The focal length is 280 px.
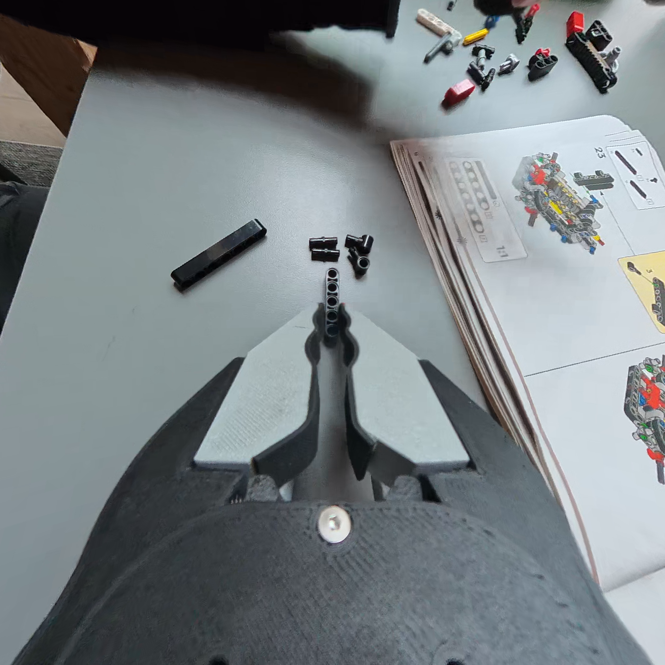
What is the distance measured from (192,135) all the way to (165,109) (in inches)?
0.96

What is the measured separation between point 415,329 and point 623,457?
0.12 meters

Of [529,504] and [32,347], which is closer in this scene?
[529,504]

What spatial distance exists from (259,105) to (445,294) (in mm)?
169

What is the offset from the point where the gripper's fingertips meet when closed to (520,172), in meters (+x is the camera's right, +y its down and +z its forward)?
(0.129, -0.096, 0.039)

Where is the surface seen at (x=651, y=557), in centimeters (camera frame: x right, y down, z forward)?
(14.6, 10.3, 12.8)

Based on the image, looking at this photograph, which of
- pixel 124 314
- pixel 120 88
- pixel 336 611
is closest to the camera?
pixel 336 611

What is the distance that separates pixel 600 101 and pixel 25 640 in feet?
1.51

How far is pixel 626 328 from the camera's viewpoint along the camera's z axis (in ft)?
0.55

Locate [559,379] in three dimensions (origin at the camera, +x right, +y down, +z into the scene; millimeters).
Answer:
(121, 25, 148)

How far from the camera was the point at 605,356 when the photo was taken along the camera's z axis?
158 mm

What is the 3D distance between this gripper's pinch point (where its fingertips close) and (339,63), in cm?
18.2

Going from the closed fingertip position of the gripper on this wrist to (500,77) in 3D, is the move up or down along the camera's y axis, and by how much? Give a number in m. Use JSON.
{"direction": "up", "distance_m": 0.182}

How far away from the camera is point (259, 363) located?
3.67 inches

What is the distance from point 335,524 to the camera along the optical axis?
0.171 ft

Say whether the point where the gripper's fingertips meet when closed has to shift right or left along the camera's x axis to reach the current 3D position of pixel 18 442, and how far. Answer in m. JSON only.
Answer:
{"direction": "left", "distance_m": 0.135}

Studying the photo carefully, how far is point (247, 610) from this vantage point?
0.133 feet

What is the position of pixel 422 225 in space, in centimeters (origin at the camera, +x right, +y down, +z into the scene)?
(5.6, -6.6, 17.4)

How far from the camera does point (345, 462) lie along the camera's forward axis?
13.7 cm

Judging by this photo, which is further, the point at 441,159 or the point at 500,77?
the point at 500,77

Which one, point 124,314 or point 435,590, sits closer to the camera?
point 435,590

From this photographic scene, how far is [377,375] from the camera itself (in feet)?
0.29

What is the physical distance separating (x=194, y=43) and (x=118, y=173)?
0.358 feet

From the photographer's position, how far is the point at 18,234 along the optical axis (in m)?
0.26

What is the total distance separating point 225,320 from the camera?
0.477 feet

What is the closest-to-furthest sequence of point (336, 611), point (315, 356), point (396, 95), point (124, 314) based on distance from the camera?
point (336, 611)
point (315, 356)
point (124, 314)
point (396, 95)

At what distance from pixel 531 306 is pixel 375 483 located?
5.17 inches
